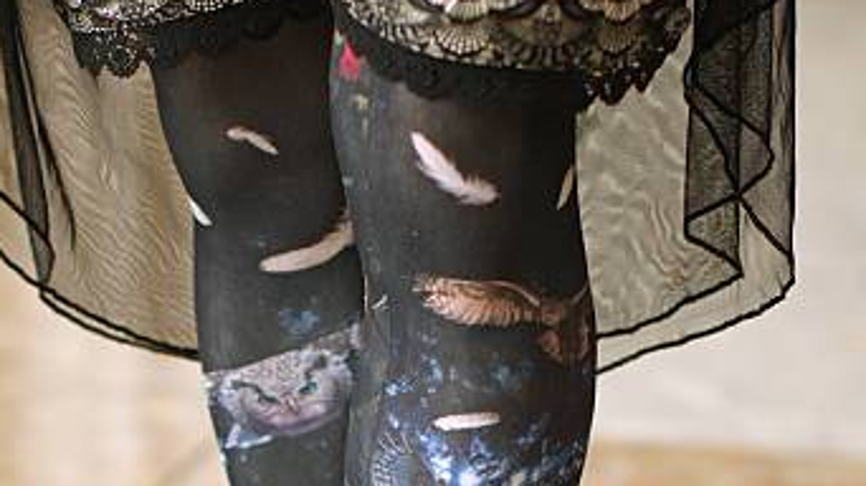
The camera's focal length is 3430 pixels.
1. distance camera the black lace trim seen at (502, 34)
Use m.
1.34 meters
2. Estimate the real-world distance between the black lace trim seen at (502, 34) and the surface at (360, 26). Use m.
0.06 meters
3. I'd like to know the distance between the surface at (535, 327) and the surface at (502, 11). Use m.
0.14 meters
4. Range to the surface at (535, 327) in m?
1.42 meters
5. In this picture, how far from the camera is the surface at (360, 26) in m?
1.38 meters
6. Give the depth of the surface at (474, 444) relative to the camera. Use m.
1.43 meters
